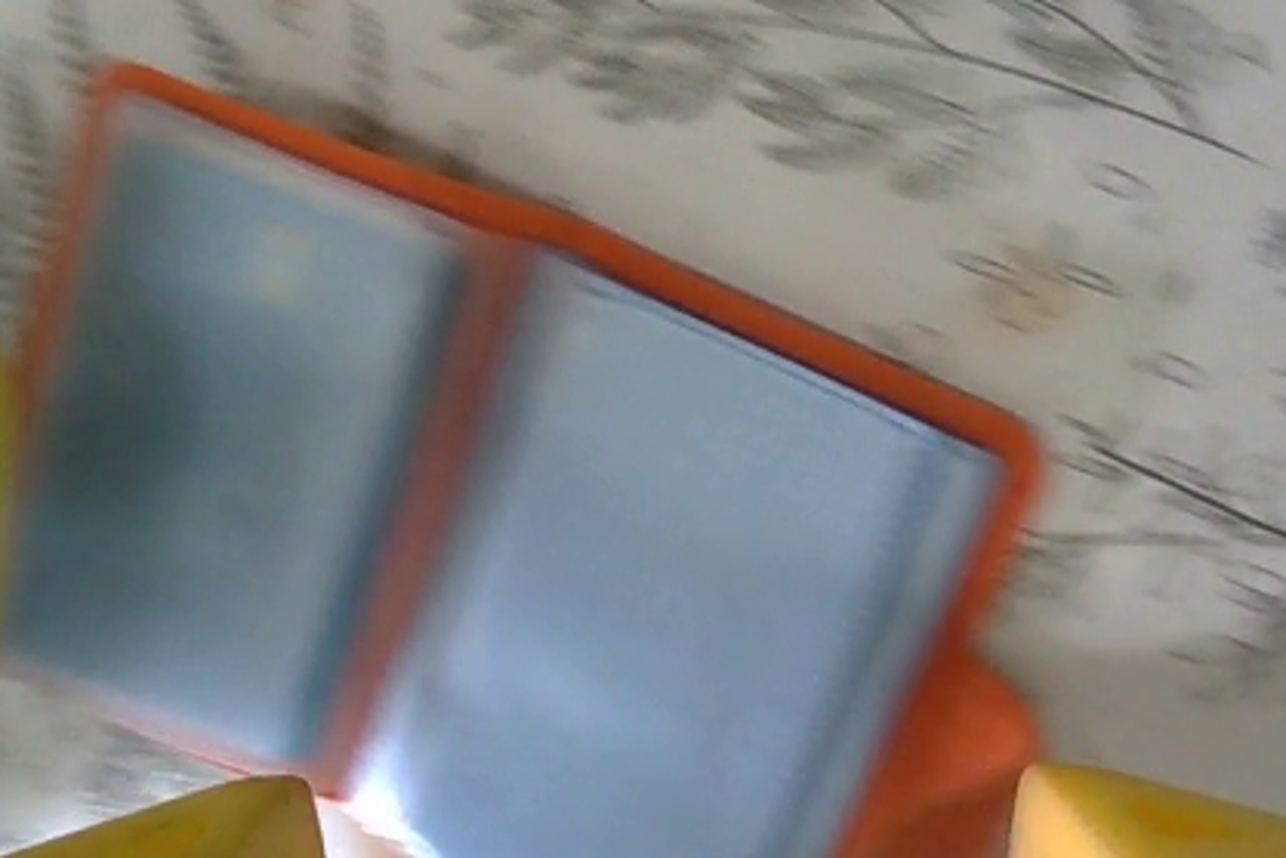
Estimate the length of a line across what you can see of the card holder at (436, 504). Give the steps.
Physical size ≈ 10.0 cm
Edges: (381, 829), (645, 251)
Size in the image = √((645 − 381)² + (829 − 251)²) = 635 px
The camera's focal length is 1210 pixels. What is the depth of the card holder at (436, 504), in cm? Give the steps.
Distance from the camera = focal length × physical size / size in the image = 1210 × 10.0 / 635 = 19.1 cm
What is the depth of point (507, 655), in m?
0.176
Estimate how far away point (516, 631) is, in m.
0.176
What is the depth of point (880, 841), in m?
0.156
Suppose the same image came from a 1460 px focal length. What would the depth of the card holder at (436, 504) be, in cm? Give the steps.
Distance from the camera = focal length × physical size / size in the image = 1460 × 10.0 / 635 = 23.0 cm
